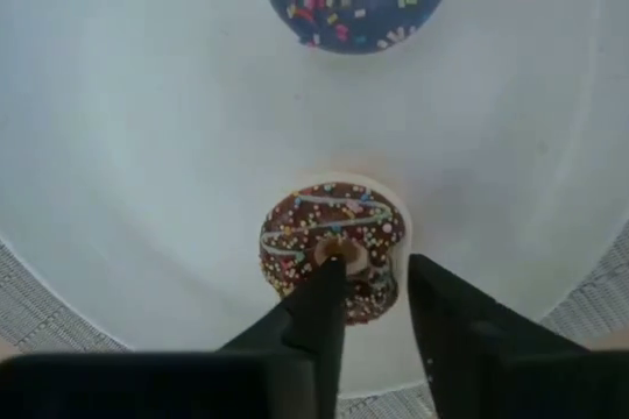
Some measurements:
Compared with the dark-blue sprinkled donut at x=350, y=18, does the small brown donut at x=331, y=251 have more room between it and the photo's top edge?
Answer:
Yes.
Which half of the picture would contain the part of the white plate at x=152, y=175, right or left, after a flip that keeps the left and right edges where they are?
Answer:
Left.
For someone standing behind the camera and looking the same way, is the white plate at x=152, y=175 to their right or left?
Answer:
Left.
